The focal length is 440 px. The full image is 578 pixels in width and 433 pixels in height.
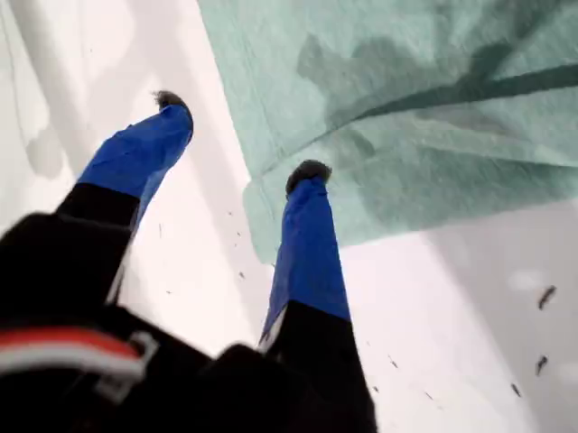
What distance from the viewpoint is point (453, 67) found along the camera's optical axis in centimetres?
18.7

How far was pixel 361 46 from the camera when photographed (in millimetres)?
210

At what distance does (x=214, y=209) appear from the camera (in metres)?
0.319

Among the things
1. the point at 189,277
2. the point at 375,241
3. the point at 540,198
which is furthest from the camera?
the point at 189,277

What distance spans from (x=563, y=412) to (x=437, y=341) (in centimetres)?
6.0

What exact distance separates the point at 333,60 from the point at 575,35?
102mm

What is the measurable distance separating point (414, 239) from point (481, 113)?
69 mm

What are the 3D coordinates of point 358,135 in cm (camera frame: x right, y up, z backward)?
(3.6, 4.0, -22.1)

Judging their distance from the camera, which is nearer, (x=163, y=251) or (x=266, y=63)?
(x=266, y=63)

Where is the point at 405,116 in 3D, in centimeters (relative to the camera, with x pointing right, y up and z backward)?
(5.4, 4.6, -20.3)

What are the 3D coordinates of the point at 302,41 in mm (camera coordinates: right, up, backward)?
(9, 90, -228)

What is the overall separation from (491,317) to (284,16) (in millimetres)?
180

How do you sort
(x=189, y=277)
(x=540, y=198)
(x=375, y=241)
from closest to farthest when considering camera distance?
(x=540, y=198)
(x=375, y=241)
(x=189, y=277)

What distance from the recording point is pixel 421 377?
0.241m

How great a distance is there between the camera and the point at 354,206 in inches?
9.32

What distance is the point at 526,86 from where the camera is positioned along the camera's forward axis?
17.2cm

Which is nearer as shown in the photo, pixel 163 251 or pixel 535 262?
pixel 535 262

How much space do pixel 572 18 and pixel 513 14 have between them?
0.020 metres

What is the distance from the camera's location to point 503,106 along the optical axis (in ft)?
0.572

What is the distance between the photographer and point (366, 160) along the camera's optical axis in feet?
0.733

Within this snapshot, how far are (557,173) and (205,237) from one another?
23.6cm

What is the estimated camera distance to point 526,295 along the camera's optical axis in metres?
0.193
